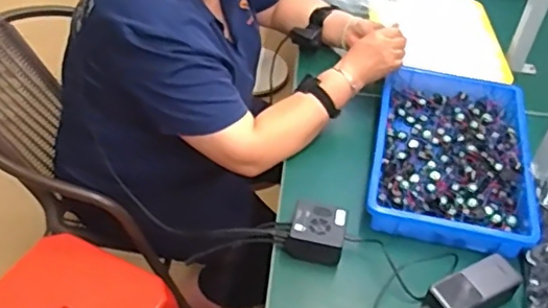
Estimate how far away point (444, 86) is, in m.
0.935
